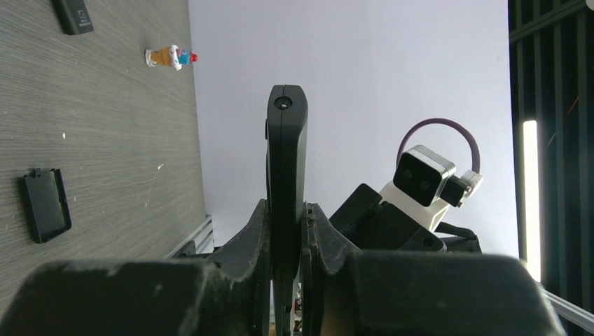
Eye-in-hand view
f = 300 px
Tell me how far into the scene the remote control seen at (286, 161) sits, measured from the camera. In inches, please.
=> Approximately 3.7 in.
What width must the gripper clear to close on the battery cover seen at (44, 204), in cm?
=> 3.6 cm, roughly.
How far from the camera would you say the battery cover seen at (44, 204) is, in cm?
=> Its depth is about 25.2 cm.
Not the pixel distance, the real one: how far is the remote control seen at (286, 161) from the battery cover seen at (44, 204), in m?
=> The distance is about 0.263 m.
